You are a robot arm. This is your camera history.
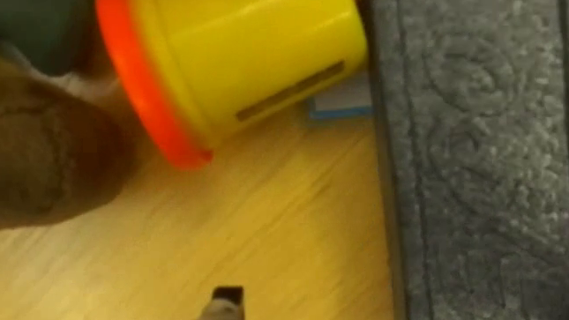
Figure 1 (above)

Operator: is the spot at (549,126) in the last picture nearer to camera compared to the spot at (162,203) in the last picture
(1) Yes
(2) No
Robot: 1
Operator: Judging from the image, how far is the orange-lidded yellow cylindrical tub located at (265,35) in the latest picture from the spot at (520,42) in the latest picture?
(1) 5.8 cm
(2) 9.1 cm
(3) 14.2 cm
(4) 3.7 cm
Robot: 1
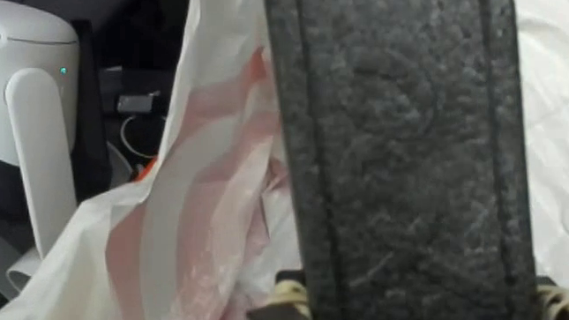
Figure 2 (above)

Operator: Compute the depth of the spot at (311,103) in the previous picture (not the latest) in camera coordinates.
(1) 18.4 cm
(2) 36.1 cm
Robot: 1
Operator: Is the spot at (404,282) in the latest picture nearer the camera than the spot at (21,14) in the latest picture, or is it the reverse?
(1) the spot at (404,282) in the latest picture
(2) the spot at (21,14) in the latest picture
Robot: 1
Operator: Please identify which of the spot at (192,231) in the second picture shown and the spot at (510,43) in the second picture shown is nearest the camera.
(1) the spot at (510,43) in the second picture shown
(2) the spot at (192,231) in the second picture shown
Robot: 1
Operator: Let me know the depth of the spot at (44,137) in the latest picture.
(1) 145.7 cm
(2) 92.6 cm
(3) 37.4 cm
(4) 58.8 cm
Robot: 3
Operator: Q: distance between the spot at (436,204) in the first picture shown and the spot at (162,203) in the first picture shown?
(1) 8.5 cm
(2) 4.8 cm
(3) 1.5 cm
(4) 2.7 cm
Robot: 1
